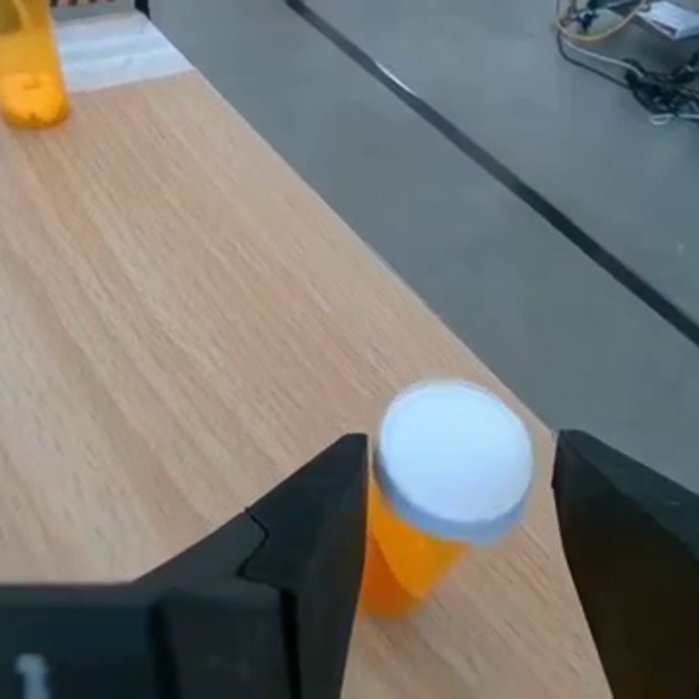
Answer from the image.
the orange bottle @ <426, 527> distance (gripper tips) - 1.5 cm
